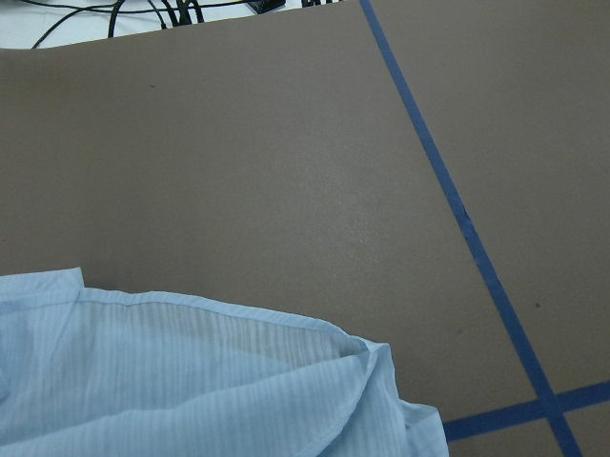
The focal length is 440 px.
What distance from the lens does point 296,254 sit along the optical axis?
304mm

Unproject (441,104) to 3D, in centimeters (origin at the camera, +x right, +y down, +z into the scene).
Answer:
(11.5, -10.4, 37.4)

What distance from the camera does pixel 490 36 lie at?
0.417 meters

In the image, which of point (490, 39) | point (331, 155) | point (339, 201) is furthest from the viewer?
point (490, 39)

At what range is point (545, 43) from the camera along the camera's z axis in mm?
411

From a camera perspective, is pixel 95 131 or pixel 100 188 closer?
pixel 100 188

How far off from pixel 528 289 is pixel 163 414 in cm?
23.8

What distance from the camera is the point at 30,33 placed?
1.983 ft

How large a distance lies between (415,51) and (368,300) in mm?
251

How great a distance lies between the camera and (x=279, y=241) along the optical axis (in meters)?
0.310

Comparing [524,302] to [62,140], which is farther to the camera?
[62,140]

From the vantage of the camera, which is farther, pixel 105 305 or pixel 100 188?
pixel 100 188

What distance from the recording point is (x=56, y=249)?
1.019ft

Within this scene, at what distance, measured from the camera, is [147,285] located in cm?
29.5

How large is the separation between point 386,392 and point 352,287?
2.76 inches

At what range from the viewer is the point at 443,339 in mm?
272

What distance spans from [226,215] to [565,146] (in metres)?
0.271

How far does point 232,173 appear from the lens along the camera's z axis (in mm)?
341

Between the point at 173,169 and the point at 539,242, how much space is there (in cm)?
27.4

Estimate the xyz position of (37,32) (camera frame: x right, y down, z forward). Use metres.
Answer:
(-0.371, -0.269, 0.605)

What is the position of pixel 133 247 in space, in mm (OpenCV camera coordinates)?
(-121, 14, 310)

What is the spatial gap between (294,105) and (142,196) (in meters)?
0.147

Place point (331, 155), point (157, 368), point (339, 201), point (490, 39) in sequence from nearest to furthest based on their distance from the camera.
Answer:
point (157, 368) → point (339, 201) → point (331, 155) → point (490, 39)
